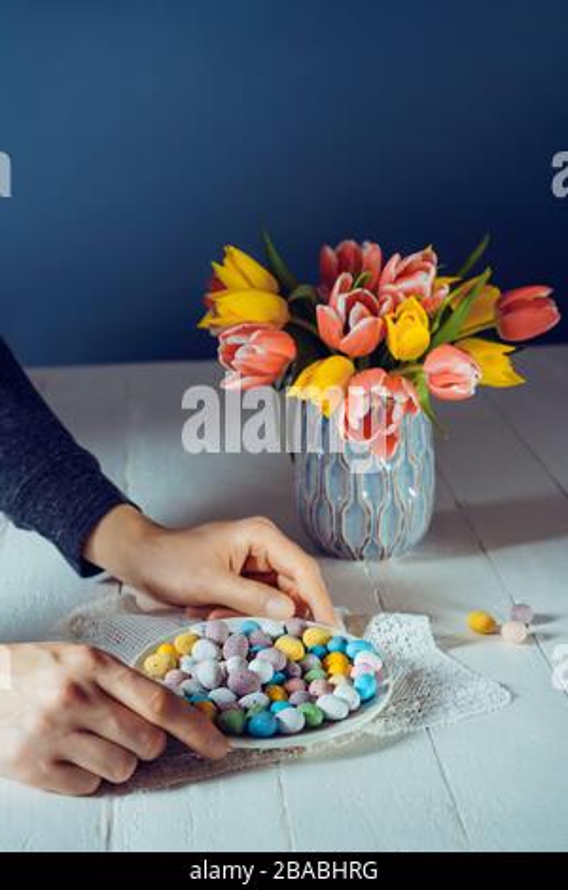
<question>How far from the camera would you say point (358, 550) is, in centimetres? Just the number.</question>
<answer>193.9</answer>
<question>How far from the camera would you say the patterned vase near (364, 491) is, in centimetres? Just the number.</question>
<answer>192.5</answer>
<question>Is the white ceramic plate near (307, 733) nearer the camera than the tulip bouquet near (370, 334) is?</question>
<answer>Yes</answer>
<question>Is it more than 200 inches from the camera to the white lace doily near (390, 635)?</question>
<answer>No</answer>
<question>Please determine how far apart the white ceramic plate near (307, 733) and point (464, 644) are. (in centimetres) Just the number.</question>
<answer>23.5</answer>
